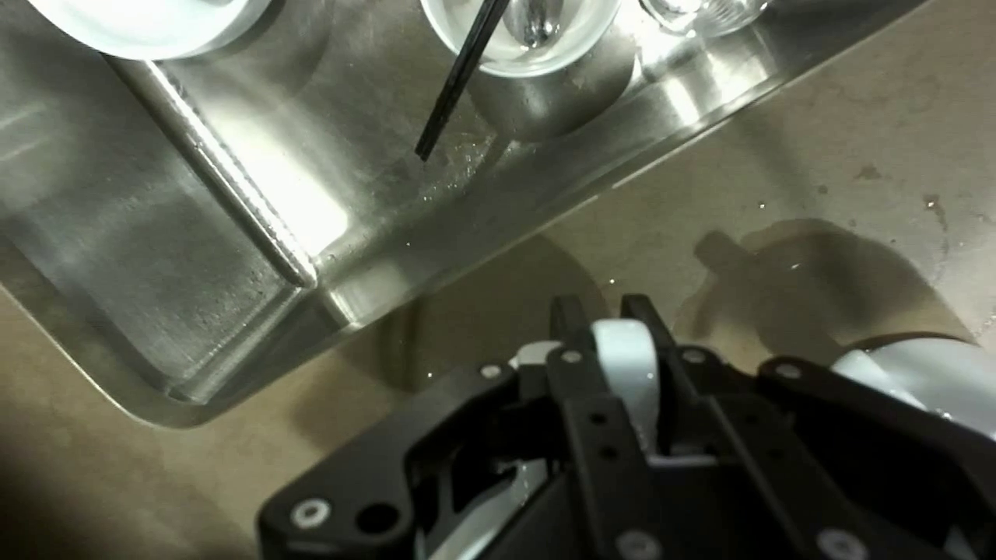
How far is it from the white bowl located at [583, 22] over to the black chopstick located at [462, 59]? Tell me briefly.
My estimate is 9.0 cm.
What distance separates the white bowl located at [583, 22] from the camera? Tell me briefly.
34.0 cm, roughly.
